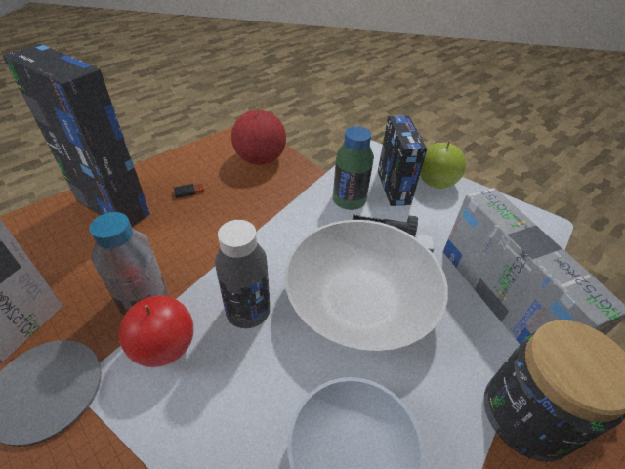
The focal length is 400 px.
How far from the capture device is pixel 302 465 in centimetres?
29.0

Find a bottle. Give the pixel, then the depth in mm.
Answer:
(353, 169), 459 mm

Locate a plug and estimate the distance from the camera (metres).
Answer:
(187, 190), 0.508 metres

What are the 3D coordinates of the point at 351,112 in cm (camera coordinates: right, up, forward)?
(22.9, 72.1, 237.1)

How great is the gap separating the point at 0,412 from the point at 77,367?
0.059 meters

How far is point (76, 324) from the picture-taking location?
37.9cm

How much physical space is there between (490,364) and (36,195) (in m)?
1.989

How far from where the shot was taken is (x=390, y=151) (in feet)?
1.635

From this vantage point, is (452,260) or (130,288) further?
(452,260)

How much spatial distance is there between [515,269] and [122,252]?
0.342 metres

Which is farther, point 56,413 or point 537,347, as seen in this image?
point 56,413

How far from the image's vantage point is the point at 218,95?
8.076 feet

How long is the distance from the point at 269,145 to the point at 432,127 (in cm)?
198.0

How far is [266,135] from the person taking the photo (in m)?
0.515

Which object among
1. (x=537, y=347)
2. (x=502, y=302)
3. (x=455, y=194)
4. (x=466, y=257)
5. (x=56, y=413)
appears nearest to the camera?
(x=537, y=347)

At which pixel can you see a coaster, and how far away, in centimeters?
[46,391], 33.0 centimeters

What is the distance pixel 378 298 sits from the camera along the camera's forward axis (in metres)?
0.407

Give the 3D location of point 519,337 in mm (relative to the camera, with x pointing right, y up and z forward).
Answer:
(195, -97, 378)

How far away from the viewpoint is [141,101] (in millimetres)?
2378

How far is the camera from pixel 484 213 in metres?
0.380
